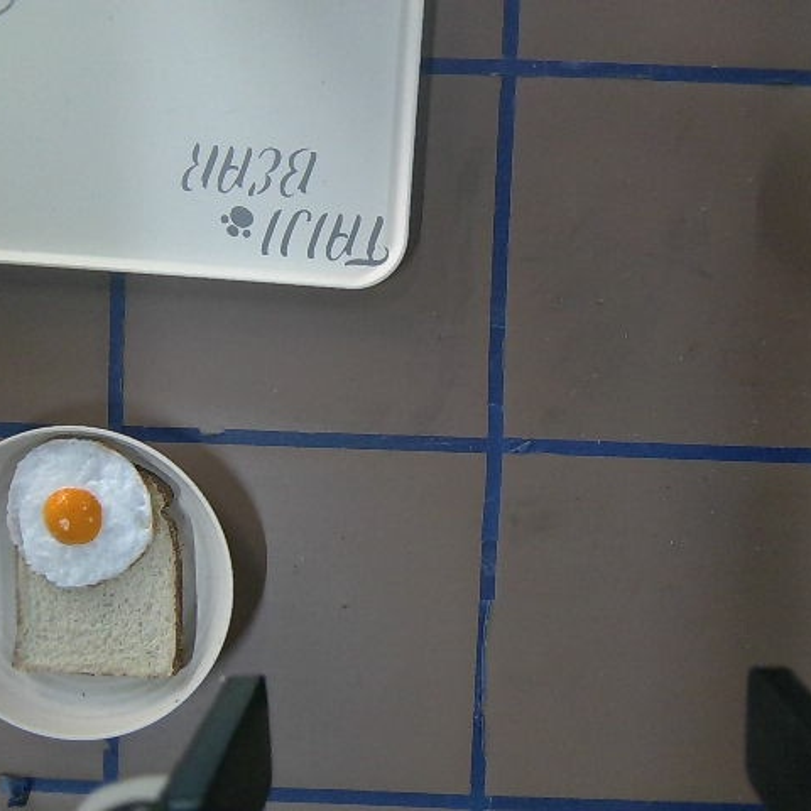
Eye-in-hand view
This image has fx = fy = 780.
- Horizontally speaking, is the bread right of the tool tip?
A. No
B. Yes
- A
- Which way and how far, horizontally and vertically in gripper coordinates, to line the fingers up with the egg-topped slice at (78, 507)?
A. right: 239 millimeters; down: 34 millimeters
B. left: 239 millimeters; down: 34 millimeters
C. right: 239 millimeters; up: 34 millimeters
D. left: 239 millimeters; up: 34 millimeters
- B
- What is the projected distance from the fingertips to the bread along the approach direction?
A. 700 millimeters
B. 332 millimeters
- B
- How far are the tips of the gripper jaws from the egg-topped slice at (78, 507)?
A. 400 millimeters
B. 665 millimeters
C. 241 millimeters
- A
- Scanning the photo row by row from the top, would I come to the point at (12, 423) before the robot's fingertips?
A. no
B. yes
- B
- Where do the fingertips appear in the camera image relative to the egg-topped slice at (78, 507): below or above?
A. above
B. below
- B
